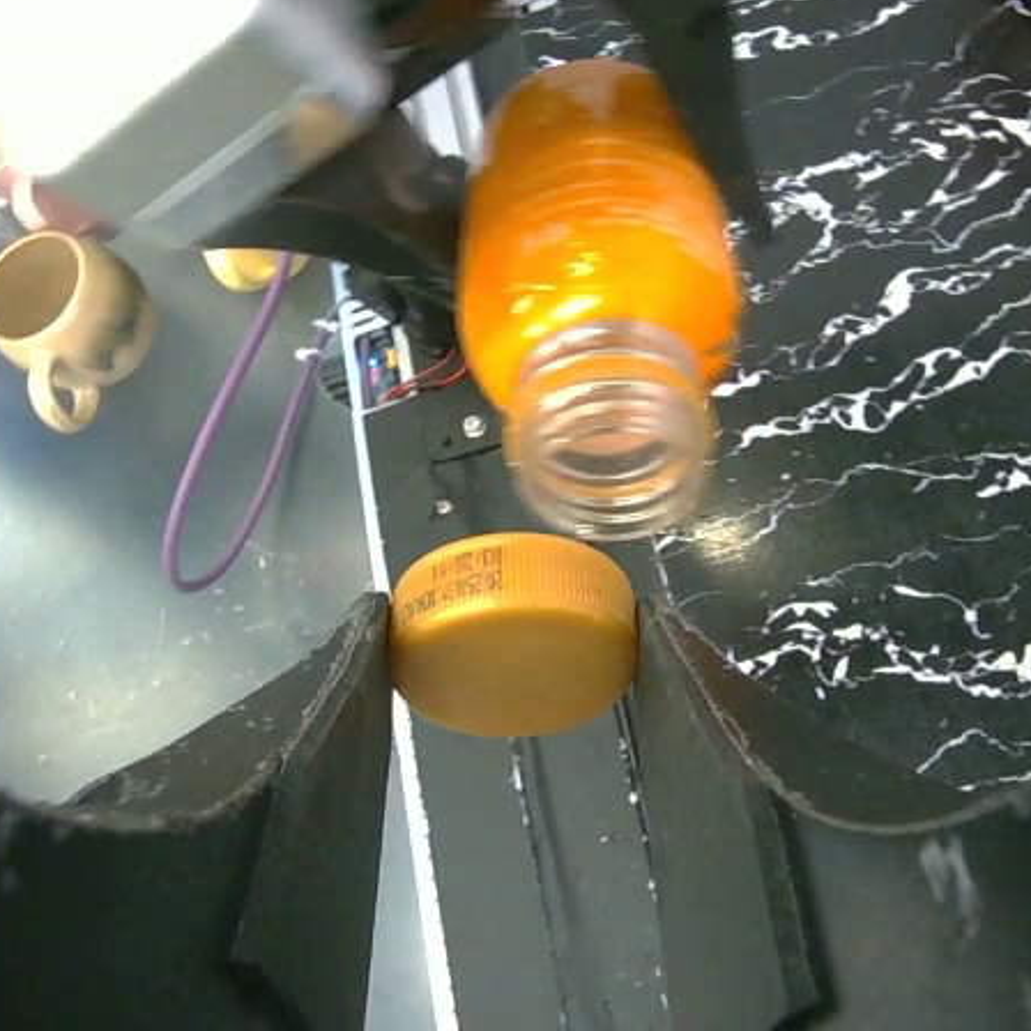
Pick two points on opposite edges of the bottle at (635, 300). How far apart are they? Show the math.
Actual size ≈ 6.1 cm
Endpoints: (459, 300), (742, 300)
Size in the image = 742 - 459 = 283 px
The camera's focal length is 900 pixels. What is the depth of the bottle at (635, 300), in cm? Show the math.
Distance from the camera = focal length · actual size / size in the image = 900 · 6.1 / 283 = 19.4 cm
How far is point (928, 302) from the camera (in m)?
0.522
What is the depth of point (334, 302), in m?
0.634
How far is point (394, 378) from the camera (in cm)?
60.0
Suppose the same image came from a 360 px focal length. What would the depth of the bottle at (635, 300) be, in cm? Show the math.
Distance from the camera = focal length · actual size / size in the image = 360 · 6.1 / 283 = 7.8 cm
